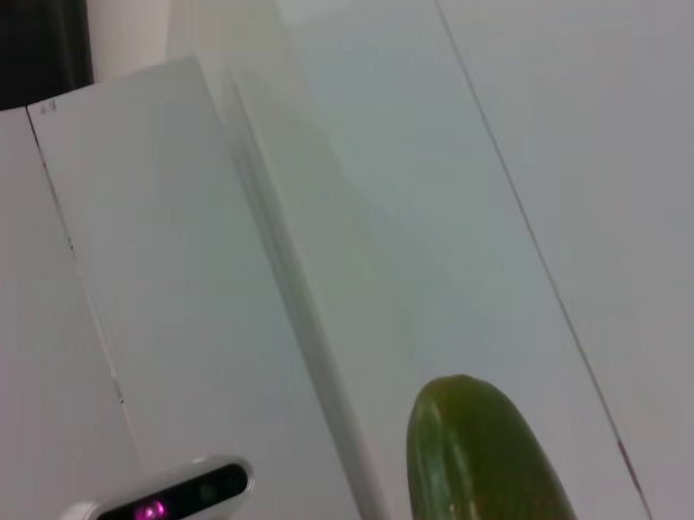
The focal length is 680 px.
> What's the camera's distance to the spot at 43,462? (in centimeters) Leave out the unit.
104.2
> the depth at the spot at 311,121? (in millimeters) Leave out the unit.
916
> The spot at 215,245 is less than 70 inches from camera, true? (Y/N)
Y
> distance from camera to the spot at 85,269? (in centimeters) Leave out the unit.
109.7
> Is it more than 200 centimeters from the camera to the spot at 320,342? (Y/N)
N
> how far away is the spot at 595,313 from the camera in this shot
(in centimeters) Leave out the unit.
55.2
